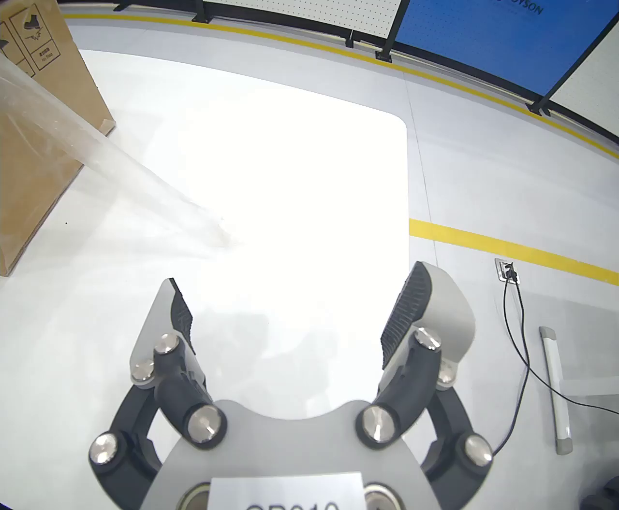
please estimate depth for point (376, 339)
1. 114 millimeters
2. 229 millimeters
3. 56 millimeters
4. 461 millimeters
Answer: 2
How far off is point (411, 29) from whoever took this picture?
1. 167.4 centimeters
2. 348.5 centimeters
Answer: 1
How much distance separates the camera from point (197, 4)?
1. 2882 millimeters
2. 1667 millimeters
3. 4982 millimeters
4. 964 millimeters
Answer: 2
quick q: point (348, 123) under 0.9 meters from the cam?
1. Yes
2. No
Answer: 1
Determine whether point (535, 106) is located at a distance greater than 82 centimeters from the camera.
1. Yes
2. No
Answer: 1
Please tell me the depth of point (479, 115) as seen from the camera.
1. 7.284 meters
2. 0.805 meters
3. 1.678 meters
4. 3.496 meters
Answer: 3
